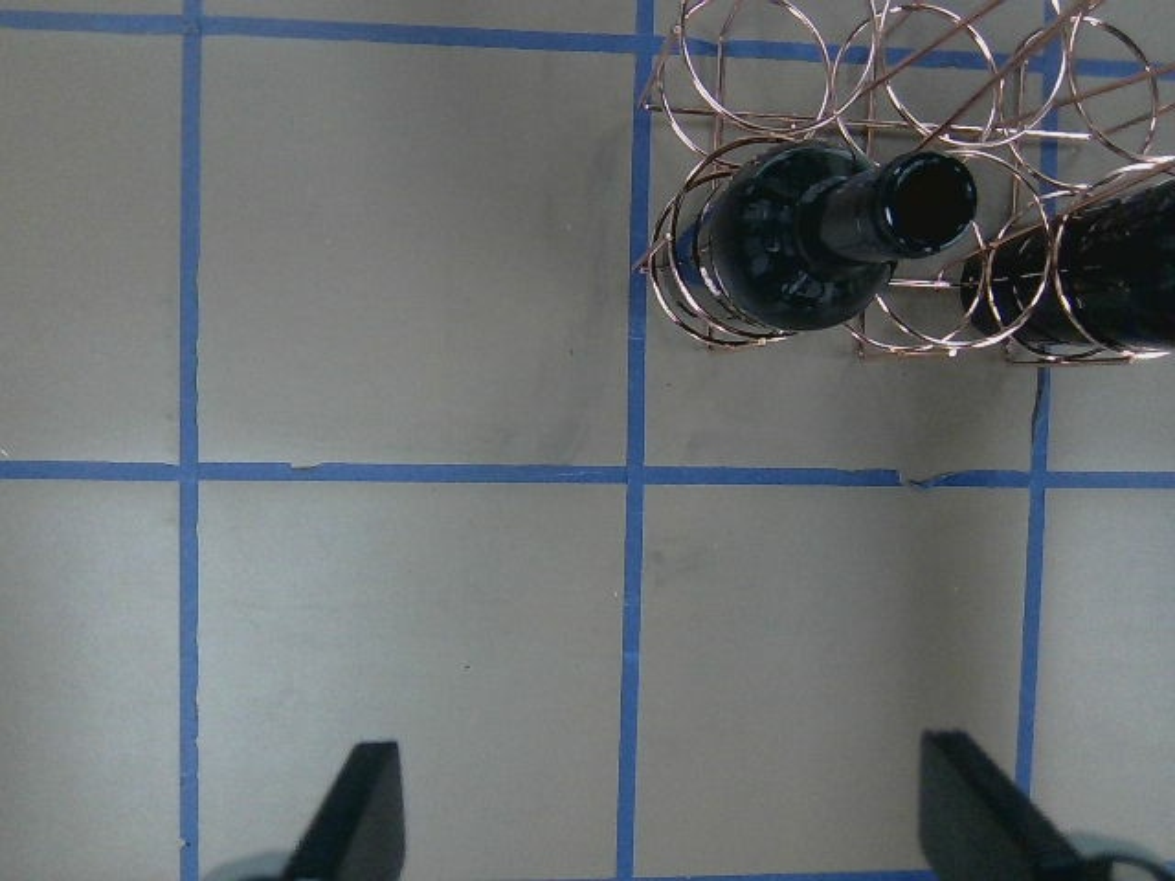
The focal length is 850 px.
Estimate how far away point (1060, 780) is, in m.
0.51
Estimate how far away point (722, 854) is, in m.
0.49
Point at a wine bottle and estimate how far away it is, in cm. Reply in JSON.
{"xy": [805, 234], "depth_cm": 28.6}
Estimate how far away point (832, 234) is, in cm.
26.5
